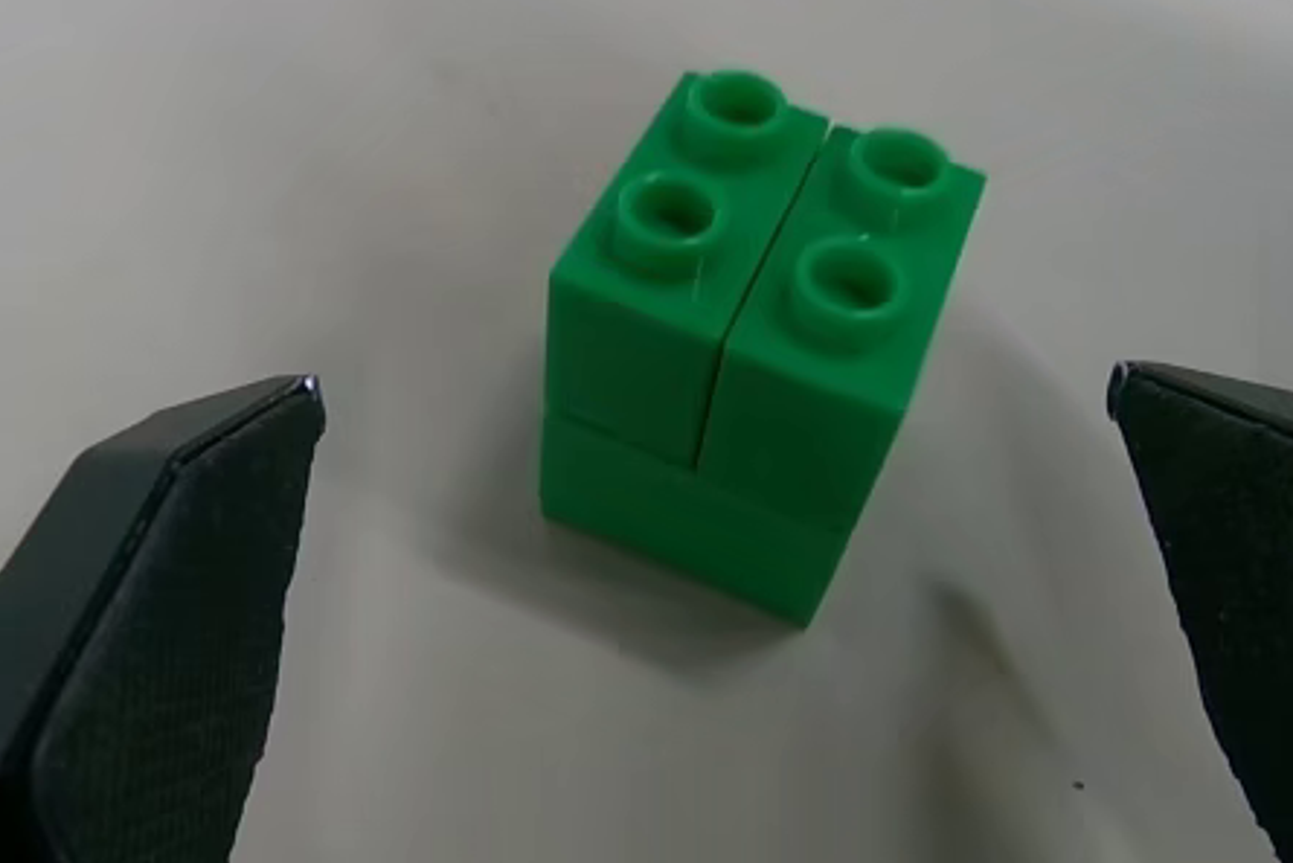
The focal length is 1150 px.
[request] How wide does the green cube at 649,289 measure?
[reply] 1.5 centimetres.
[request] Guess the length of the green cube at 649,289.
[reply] 3.7 centimetres.
